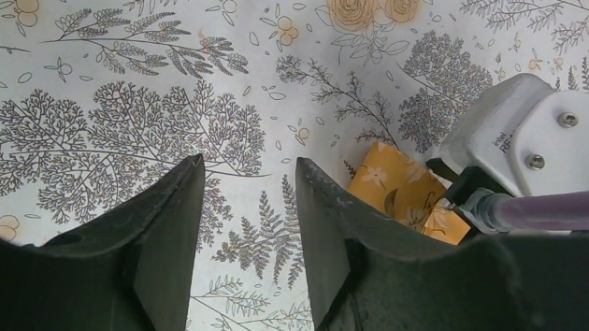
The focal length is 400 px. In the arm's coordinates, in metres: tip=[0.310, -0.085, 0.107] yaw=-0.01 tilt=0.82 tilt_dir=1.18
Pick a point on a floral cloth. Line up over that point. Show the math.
Floral cloth: pixel (257, 25)
Spot straight below the gripper: (188, 126)
Offset right in the image ≈ 0.043 m
Offset up in the image ≈ 0.060 m
Image right, in the arm's axes = (cos(yaw), sin(yaw)) = (cos(-0.01), sin(-0.01)) = (1.000, -0.010)
Image up, in the arm's axes = (-sin(yaw), cos(yaw)) = (0.010, 1.000)
Move = offset right × image right + offset up × image up = 0.043 × (1.000, -0.010) + 0.060 × (0.010, 1.000) = (0.044, 0.060) m
Target = tip + move = (0.310, -0.085) + (0.044, 0.060) = (0.354, -0.025) m
Length of the move = √(0.044² + 0.060²) = 0.074 m
Lined up already (within 0.02 m)? 0.074 ≥ 0.02, so no
